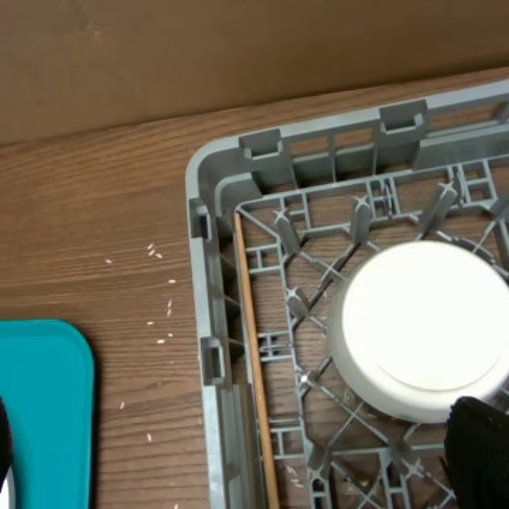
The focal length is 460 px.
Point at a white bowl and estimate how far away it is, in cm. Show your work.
Pixel: (423, 325)
Edges: (361, 395), (490, 266)
Span in the image = √((490 - 361)² + (395 - 266)²) = 182 px
Actual span ≈ 10.9 cm
Distance from the camera = focal length × actual span / span in the image = 460 × 10.9 / 182 = 27.5 cm
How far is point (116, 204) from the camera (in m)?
0.45
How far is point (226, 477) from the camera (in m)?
0.27
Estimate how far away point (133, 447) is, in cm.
38.2
